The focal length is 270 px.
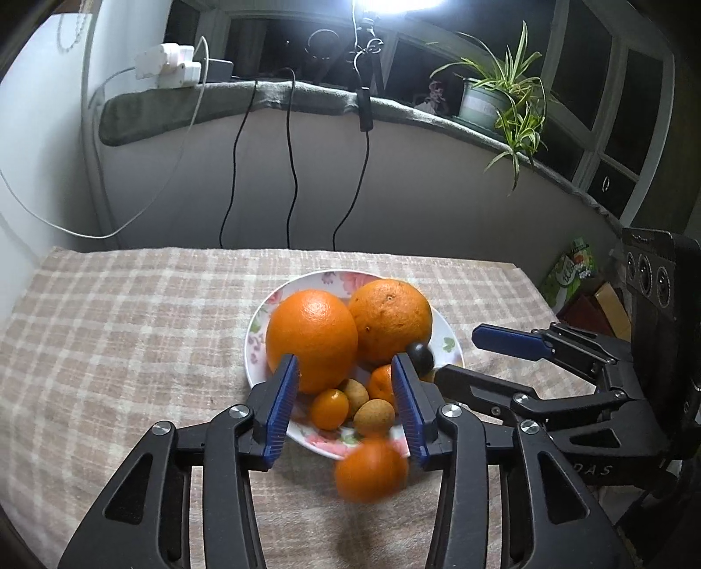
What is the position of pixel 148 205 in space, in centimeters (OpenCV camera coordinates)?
(-34.1, -14.8, 35.9)

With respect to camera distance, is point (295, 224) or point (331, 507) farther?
point (295, 224)

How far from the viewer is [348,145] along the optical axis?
1.210ft

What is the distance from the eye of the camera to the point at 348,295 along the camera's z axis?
259mm

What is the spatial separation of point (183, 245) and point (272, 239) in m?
0.174

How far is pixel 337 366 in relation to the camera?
16.5 cm

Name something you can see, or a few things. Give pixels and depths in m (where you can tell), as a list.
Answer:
- padded ledge [306, 99]: 0.311 m
- floral plate [253, 345]: 0.187 m
- checked cloth [131, 342]: 0.186 m
- potted plant [503, 96]
- tangerine [371, 471]
- dark plum [420, 356]: 0.175 m

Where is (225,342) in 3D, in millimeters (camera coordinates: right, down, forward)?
(-103, 44, 215)

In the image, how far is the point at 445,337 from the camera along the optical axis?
0.232 metres

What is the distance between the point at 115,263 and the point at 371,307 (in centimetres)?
31.0

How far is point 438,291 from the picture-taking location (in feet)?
1.080

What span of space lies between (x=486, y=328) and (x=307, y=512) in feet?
0.574

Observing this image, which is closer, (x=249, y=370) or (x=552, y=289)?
(x=249, y=370)

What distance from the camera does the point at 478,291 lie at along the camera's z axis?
0.349 metres

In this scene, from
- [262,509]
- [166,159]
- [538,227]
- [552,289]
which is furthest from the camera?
[552,289]

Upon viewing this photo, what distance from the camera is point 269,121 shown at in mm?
321

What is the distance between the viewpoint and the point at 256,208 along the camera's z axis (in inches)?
16.25

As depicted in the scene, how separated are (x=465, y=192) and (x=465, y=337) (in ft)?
1.024
